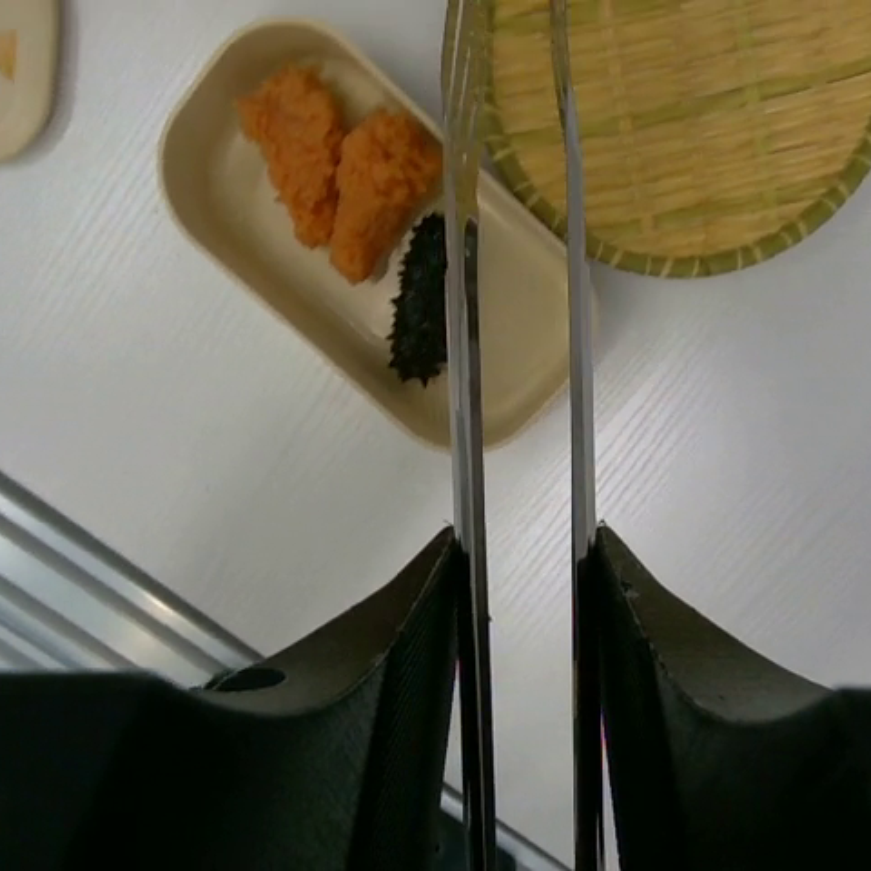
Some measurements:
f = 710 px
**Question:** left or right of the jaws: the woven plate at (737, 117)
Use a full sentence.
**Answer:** Compared with the jaws, the woven plate is off to the right.

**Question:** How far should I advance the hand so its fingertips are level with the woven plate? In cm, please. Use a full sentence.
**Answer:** Moving straight along its axis, the tool tip reaches the level of the woven plate after 21.7 centimeters.

